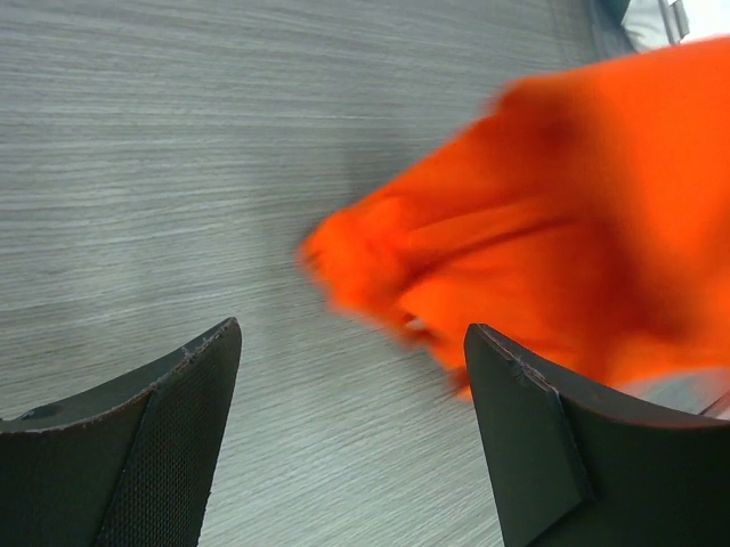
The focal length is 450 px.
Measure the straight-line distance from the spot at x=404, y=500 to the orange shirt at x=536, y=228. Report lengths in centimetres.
19.0
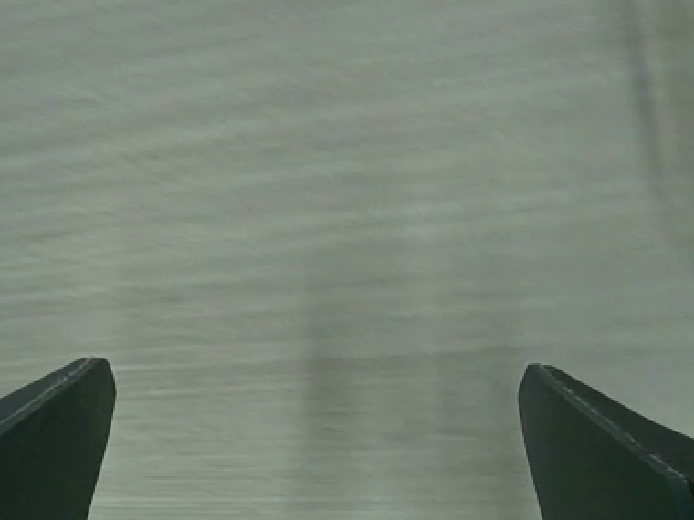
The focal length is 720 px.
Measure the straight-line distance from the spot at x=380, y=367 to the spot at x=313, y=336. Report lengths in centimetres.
2.9
